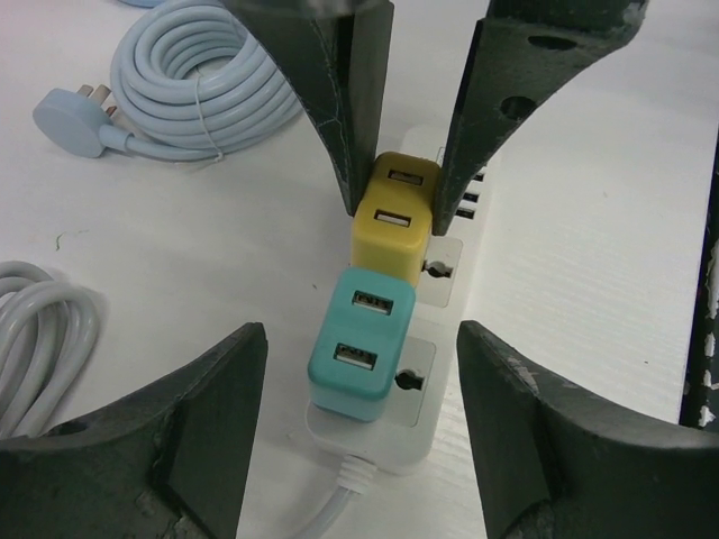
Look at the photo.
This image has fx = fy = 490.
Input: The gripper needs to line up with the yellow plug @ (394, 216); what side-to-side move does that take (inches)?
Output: 0.4 inches right to line up with the yellow plug @ (394, 216).
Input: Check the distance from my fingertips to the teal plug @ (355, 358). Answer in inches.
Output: Close to 0.4 inches.
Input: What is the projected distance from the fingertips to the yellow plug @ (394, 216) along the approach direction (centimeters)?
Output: About 4.0 centimeters.
